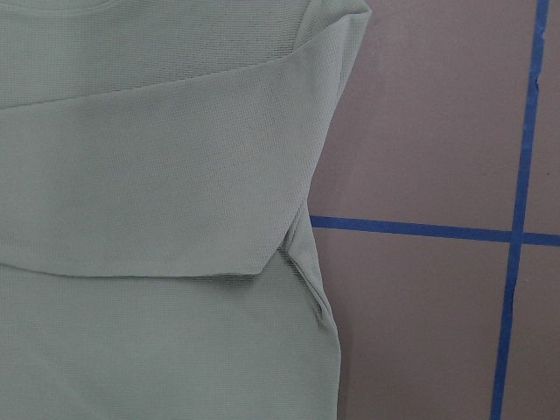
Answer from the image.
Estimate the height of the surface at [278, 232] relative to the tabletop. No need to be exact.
~2cm

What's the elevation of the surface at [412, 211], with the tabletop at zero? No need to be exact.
~0cm

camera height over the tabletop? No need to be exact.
~35cm

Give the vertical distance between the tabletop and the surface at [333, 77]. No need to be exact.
~2cm

